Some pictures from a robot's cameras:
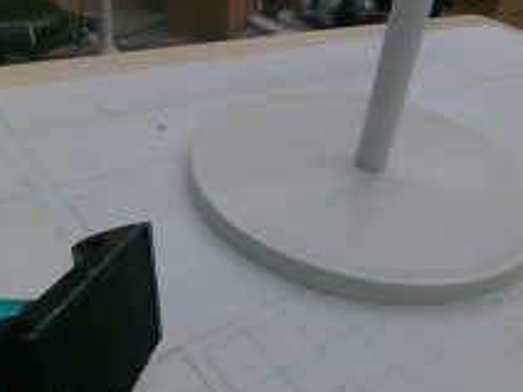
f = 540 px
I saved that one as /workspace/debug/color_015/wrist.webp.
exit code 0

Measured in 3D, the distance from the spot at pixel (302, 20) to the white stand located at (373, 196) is 2.58 m.
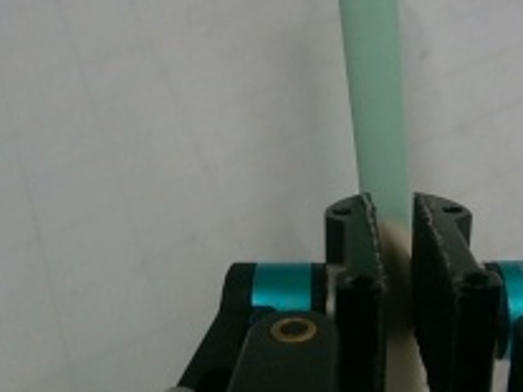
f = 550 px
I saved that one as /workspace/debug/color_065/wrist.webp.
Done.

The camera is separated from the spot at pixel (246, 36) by 0.19 m.
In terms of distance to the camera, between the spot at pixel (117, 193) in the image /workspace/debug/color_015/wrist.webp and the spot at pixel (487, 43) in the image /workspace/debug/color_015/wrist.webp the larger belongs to the spot at pixel (487, 43) in the image /workspace/debug/color_015/wrist.webp.
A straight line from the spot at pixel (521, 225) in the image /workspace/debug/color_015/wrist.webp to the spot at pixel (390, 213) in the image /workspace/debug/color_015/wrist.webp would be 0.07 m long.
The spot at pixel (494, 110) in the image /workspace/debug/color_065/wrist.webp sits 0.16 m from the camera.
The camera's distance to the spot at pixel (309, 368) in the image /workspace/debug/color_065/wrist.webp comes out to 0.06 m.
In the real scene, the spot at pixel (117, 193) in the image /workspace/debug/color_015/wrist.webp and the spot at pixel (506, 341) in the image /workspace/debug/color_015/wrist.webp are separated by 0.20 m, point to point.
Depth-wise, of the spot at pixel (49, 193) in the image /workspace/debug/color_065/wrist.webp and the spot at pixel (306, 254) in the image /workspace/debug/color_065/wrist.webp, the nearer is the spot at pixel (306, 254) in the image /workspace/debug/color_065/wrist.webp.
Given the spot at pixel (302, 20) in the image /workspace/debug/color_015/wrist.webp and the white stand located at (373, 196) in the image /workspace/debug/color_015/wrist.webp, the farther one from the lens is the spot at pixel (302, 20) in the image /workspace/debug/color_015/wrist.webp.
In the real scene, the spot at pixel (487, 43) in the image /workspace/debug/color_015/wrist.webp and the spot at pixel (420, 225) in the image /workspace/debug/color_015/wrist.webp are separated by 0.43 m, point to point.
